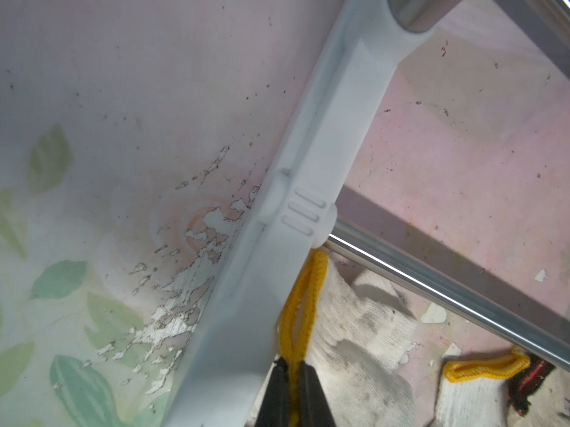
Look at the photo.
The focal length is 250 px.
Query: What is the direct line distance between point <504, 68> and the pale glove at pixel <363, 317>?
(A) 3.0 inches
(B) 2.0 inches
(C) 4.6 inches
(D) 6.9 inches
Result: (D)
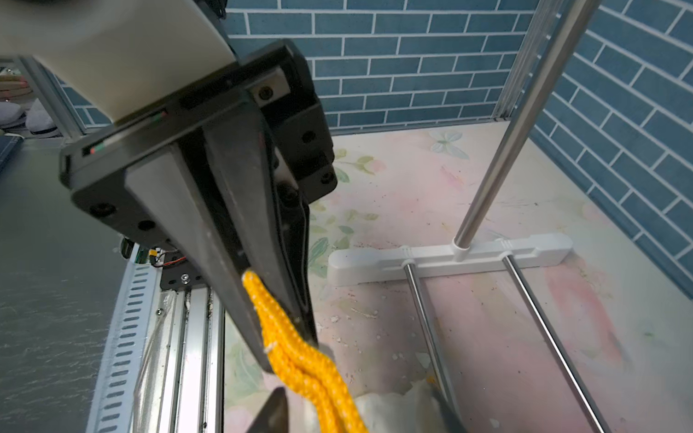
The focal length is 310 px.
Query: What is the direct line distance between point <537, 38> and point <395, 177>?
(A) 7.2 inches
(B) 11.5 inches
(C) 18.4 inches
(D) 4.5 inches
Result: (C)
